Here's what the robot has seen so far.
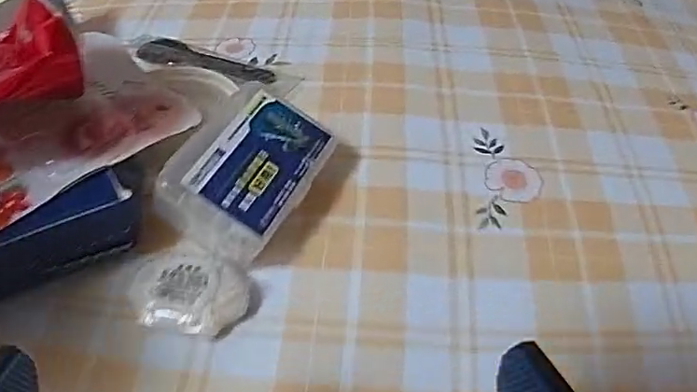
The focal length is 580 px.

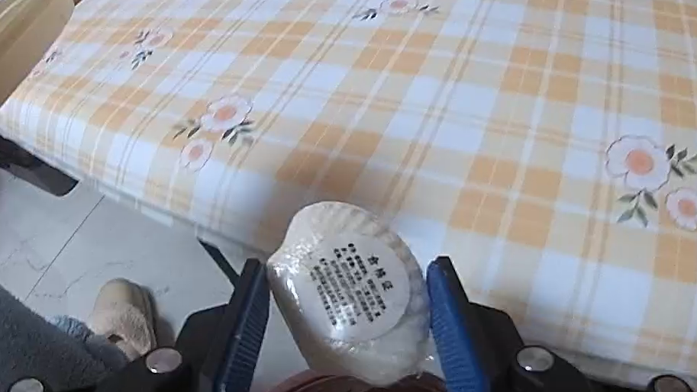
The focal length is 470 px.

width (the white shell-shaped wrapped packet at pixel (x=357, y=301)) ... 3.8 cm
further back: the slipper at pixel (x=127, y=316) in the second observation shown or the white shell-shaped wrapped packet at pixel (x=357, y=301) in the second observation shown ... The slipper
